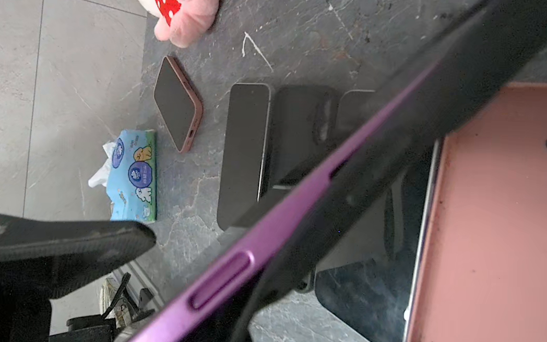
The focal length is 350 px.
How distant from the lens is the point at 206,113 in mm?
424

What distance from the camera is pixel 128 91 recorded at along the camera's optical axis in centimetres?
69.1

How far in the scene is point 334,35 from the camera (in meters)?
0.273

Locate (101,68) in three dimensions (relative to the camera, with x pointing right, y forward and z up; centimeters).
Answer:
(-35.0, 65.1, 19.3)

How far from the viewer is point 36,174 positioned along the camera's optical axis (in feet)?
1.997

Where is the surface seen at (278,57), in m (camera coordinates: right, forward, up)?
(0.003, 0.323, 0.100)

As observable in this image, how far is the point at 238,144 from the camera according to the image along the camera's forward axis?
36.1 centimetres

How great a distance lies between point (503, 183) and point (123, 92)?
0.671 meters

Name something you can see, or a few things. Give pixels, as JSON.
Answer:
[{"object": "black soft case", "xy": [499, 35]}]

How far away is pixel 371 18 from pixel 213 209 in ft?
0.837

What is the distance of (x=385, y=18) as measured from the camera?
0.241 m

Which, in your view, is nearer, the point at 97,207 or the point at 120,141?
the point at 120,141

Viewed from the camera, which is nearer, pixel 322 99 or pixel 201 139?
pixel 322 99

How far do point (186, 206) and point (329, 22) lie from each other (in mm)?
288

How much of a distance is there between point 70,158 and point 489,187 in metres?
0.678

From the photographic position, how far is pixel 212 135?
0.411 meters

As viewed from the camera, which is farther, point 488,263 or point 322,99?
point 322,99

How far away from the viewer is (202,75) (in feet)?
1.427
